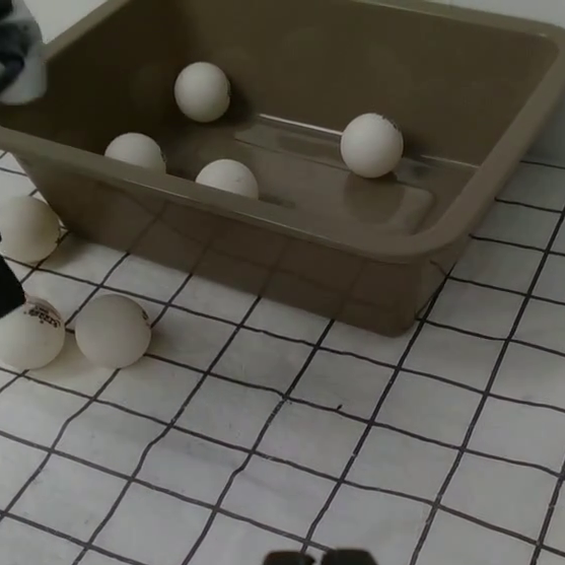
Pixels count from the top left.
Question: What gripper opening do I need for the ball at pixel (371, 135)? A rough figure will do.
Answer: Edge to edge, the ball at pixel (371, 135) spans 4 centimeters.

Question: Please tell me the depth of the ball at pixel (371, 135) as seen from the camera. A rough figure will do.
Answer: The ball at pixel (371, 135) sits 59 centimeters from the camera.

